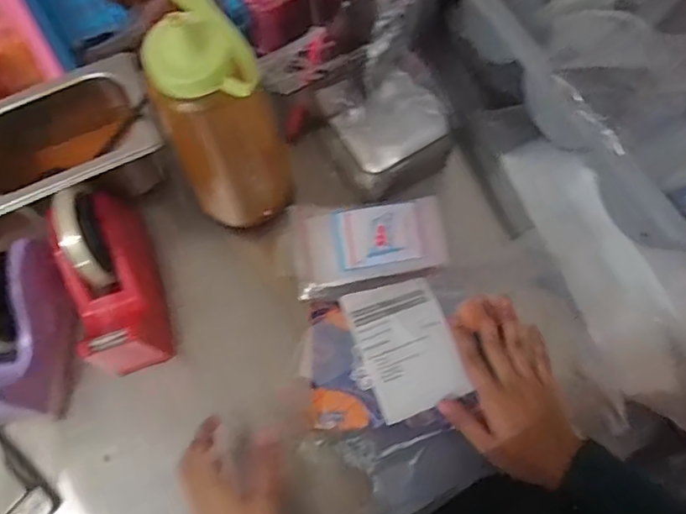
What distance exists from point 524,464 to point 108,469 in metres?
0.412

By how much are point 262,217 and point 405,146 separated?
158 millimetres

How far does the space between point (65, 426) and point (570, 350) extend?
1.615 ft

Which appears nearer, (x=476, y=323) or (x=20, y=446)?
(x=476, y=323)

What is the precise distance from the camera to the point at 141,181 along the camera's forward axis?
0.558 metres

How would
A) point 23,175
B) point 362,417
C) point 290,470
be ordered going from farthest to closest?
1. point 23,175
2. point 290,470
3. point 362,417

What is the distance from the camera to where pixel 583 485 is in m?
0.391

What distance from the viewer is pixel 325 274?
536mm

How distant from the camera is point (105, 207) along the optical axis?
501 mm

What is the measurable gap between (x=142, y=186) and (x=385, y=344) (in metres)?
0.304

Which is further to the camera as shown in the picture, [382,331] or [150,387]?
[150,387]

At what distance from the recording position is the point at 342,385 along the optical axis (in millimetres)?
449

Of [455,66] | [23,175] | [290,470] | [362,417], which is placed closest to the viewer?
[362,417]

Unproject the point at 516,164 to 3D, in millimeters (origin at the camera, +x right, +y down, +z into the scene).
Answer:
(174, -92, 543)

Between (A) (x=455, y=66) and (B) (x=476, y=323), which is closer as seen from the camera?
(B) (x=476, y=323)

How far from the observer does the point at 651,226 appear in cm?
44.1

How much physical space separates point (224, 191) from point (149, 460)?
0.300m

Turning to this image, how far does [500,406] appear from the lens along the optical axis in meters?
0.424

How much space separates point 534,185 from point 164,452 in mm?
475

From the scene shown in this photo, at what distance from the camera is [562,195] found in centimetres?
53.4

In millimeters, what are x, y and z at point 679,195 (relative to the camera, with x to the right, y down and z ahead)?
(258, -47, 414)

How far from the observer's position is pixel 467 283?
1.668ft

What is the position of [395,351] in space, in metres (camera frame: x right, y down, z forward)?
(0.045, 0.081, 0.457)
